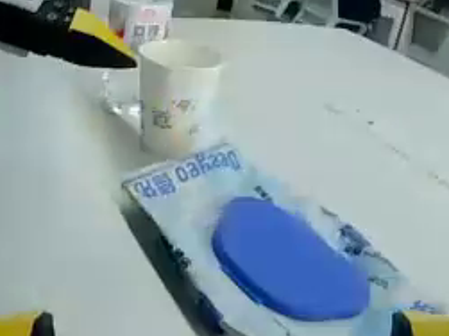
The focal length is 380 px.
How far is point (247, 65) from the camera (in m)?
0.581
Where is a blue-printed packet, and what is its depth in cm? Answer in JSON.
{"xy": [186, 192], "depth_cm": 25.3}
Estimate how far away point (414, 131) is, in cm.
47.1
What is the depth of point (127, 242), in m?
0.228
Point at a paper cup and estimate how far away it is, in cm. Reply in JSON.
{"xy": [177, 70], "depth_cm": 26.8}
